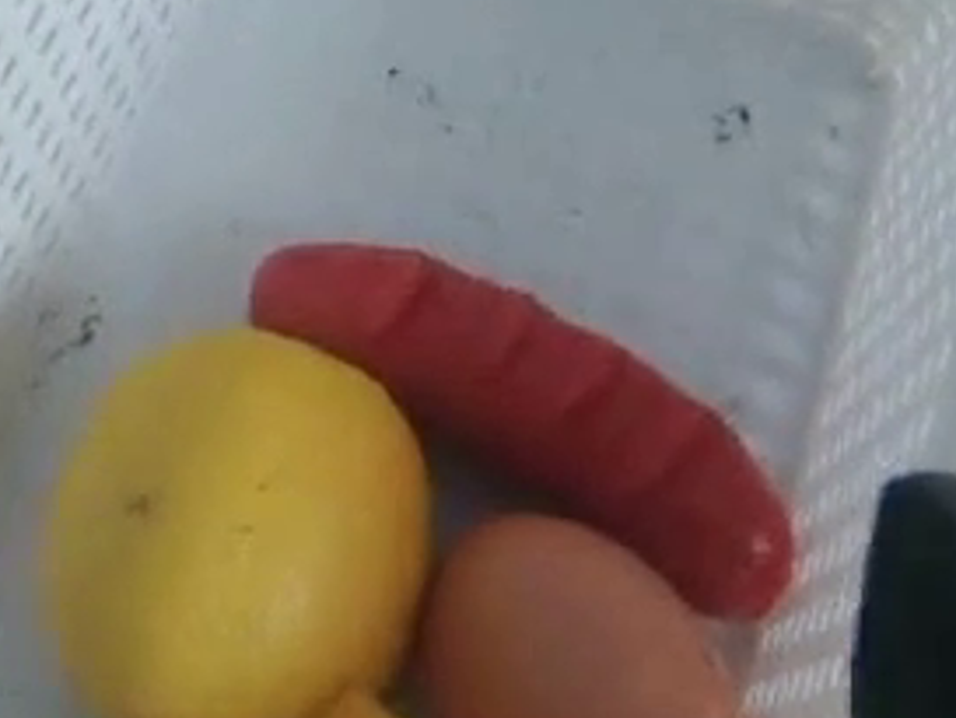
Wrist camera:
To get to the yellow lemon, does the red sausage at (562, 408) need to travel up or down in the frame?
A) up B) down
=> B)
Along the horizontal axis of the image, is the red sausage left or right of the yellow lemon?
A) right B) left
=> A)
Is the yellow lemon narrow enough for the jaws at an opening of 3 centimeters?
A) Yes B) No
=> B)
Is the width of the red sausage over 5.2 centimeters?
A) Yes B) No
=> B)
